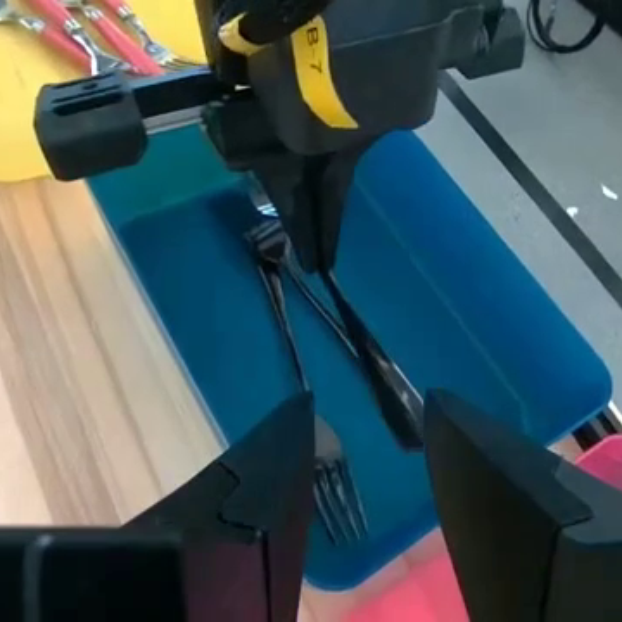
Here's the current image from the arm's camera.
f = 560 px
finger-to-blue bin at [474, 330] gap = 25.7 centimeters
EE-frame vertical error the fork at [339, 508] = Down: 13.7 centimeters
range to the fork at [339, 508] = 28.5 centimeters
